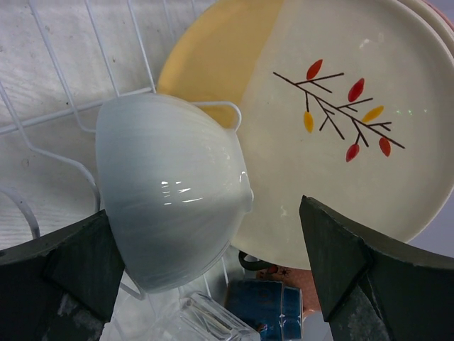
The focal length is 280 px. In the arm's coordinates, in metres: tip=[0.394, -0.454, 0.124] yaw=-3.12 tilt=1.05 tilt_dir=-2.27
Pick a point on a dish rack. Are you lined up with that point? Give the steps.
Dish rack: at (73, 56)
Spot straight below the gripper: (216, 218)
Offset right in the picture: about -0.028 m
Offset up in the picture: about 0.096 m
Picture right, in the arm's axes = (cos(yaw), sin(yaw)) = (cos(-3.12), sin(-3.12)) = (-1.000, -0.022)
Picture up, in the arm's axes = (-sin(yaw), cos(yaw)) = (0.022, -1.000)
Move = offset right * picture right + offset up * picture up = -0.028 * (-1.000, -0.022) + 0.096 * (0.022, -1.000) = (0.030, -0.095) m
New position = tip + move = (0.394, -0.454) + (0.030, -0.095) = (0.424, -0.549) m
Distance to move = sqrt(0.030^2 + (-0.095)^2) = 0.100 m
Lined up (within 0.02 m)? 0.100 >= 0.02, so no
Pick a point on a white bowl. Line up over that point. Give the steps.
White bowl: at (174, 181)
Spot straight below the gripper: (216, 218)
Offset right in the picture: about -0.032 m
Offset up in the picture: about 0.025 m
Picture right, in the arm's axes = (cos(yaw), sin(yaw)) = (cos(-3.12), sin(-3.12)) = (-1.000, -0.022)
Picture up, in the arm's axes = (-sin(yaw), cos(yaw)) = (0.022, -1.000)
Move = offset right * picture right + offset up * picture up = -0.032 * (-1.000, -0.022) + 0.025 * (0.022, -1.000) = (0.033, -0.024) m
New position = tip + move = (0.394, -0.454) + (0.033, -0.024) = (0.427, -0.478) m
Distance to move = sqrt(0.033^2 + (-0.024)^2) = 0.041 m
Lined up before moving (within 0.02 m)? 0.041 >= 0.02, so no
